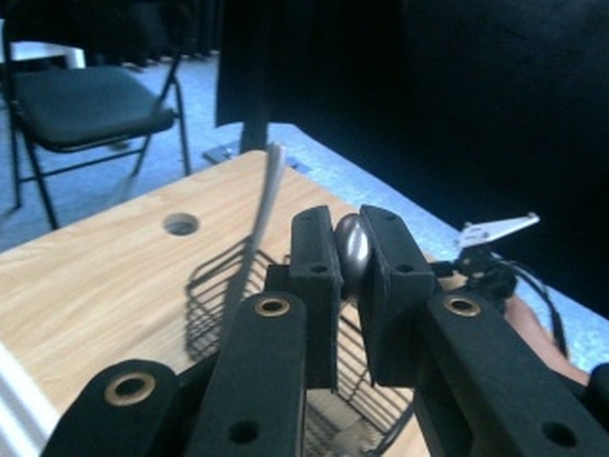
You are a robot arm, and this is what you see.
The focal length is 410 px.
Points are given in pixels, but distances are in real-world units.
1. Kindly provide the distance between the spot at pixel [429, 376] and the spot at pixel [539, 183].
about 4.4 ft
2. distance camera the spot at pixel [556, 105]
about 3.7 ft
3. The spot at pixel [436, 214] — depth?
about 5.0 ft
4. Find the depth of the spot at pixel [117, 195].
about 4.9 ft
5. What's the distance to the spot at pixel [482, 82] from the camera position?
about 4.0 ft
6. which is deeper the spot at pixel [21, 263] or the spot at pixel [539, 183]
the spot at pixel [539, 183]
